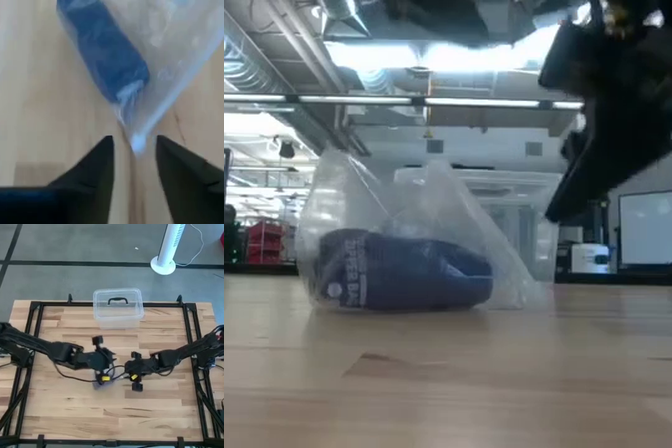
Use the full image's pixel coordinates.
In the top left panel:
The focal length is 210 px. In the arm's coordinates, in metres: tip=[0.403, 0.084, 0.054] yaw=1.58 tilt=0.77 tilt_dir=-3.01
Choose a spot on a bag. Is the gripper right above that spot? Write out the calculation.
Bag: at (167, 37)
Where the gripper would land: (139, 164)
Error right in the image: about 0.032 m
Error up in the image: about 0.120 m
Image right, in the arm's axes = (cos(yaw), sin(yaw)) = (cos(1.58), sin(1.58)) = (-0.009, 1.000)
Image up, in the arm's axes = (-sin(yaw), cos(yaw)) = (-1.000, -0.009)
Move = error right * image right + error up * image up = 0.032 * (-0.009, 1.000) + 0.120 * (-1.000, -0.009) = (-0.120, 0.031) m
Target = tip + move = (0.403, 0.084) + (-0.120, 0.031) = (0.283, 0.115) m
Length of the move = sqrt((-0.120)^2 + 0.031^2) = 0.124 m
Lined up (within 0.02 m)? 0.124 >= 0.02, so no
